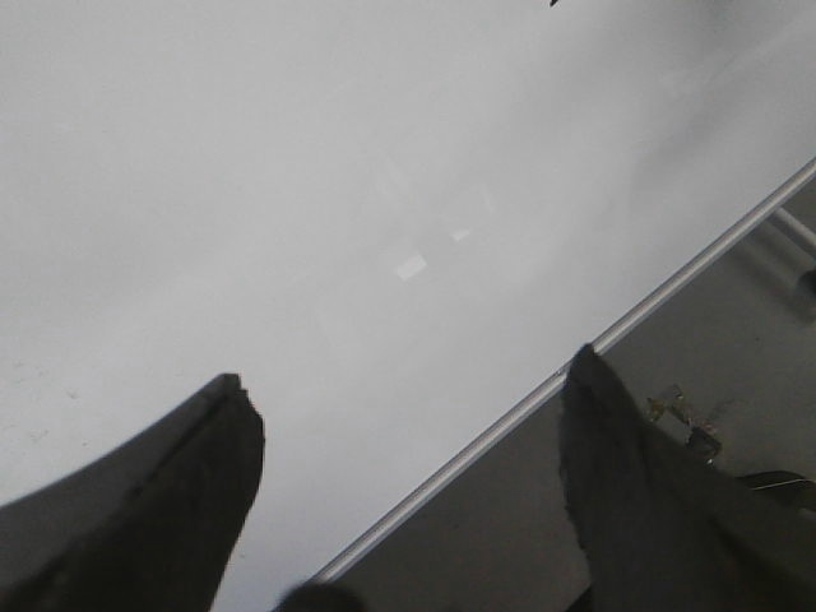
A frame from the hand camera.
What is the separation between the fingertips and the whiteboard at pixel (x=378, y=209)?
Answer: 23.1 cm
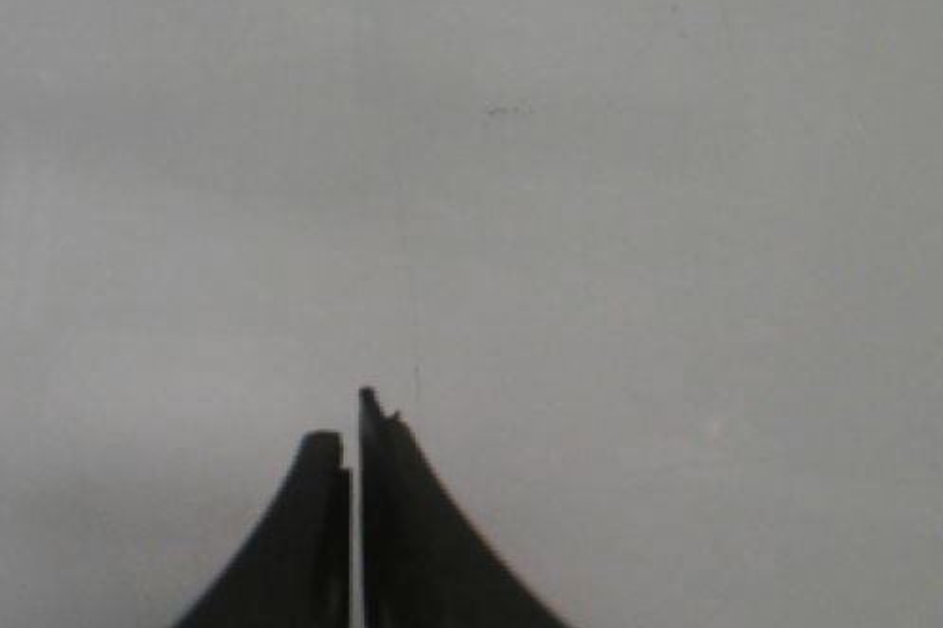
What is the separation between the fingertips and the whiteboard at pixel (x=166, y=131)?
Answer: 18.4 cm
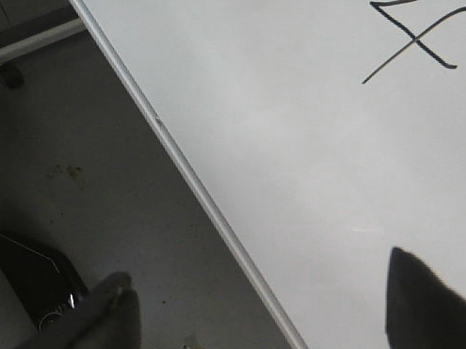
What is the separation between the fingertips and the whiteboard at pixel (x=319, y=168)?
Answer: 26.9 cm
